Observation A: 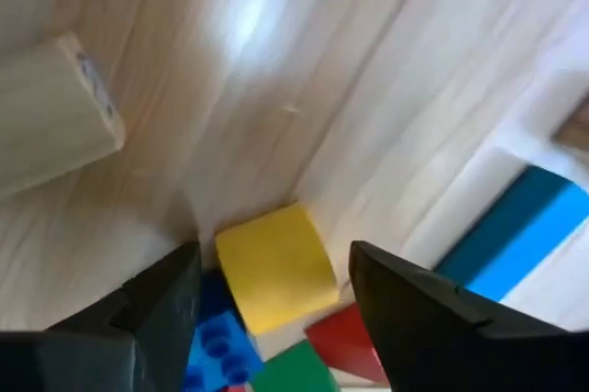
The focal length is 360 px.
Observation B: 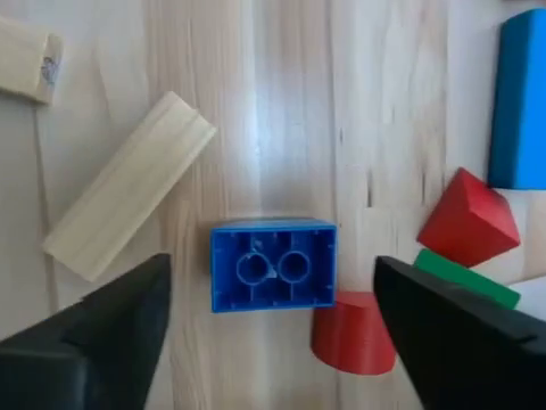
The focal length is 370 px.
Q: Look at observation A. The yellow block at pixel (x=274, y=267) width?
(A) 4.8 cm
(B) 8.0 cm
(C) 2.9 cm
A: (C) 2.9 cm
